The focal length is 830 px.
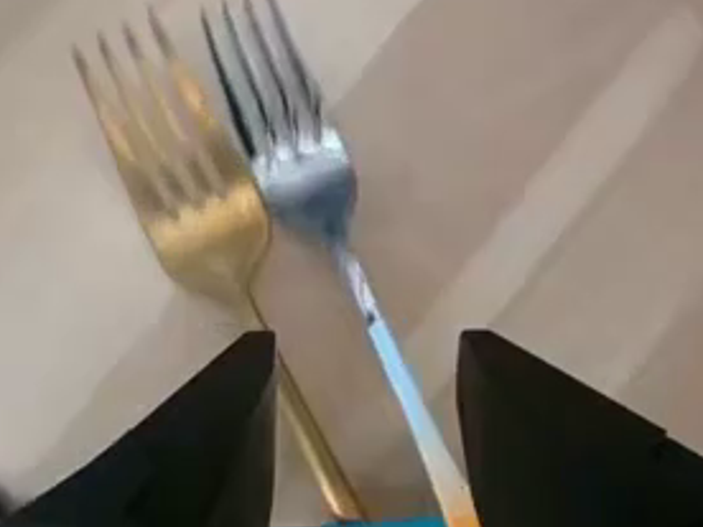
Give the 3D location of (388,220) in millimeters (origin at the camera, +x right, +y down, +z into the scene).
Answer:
(8, -10, 195)

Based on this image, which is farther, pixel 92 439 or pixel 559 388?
pixel 92 439

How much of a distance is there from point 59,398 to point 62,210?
0.044 meters

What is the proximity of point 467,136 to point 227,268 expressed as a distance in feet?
0.212

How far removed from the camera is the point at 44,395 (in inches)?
7.34

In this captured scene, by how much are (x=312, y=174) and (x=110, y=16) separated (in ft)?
0.202

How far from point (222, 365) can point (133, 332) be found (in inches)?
4.11

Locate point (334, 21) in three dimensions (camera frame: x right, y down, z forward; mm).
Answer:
(-4, -58, 196)

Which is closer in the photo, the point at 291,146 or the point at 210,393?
the point at 210,393

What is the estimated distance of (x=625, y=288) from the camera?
0.653 ft

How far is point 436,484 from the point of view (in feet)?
0.609

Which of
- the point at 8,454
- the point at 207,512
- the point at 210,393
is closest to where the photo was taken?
the point at 207,512

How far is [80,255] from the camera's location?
18.8 centimetres

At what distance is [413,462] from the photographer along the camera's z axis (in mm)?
193

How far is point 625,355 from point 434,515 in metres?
0.058

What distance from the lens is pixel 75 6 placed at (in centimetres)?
19.1

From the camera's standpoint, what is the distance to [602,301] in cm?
19.9

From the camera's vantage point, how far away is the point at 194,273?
0.620 feet

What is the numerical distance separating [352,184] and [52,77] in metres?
0.076

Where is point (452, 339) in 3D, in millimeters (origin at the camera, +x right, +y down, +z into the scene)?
(23, 17, 195)

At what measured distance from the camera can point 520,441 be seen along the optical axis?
0.086m

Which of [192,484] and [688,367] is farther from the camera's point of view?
[688,367]

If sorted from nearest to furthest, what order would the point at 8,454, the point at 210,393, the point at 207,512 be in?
1. the point at 207,512
2. the point at 210,393
3. the point at 8,454
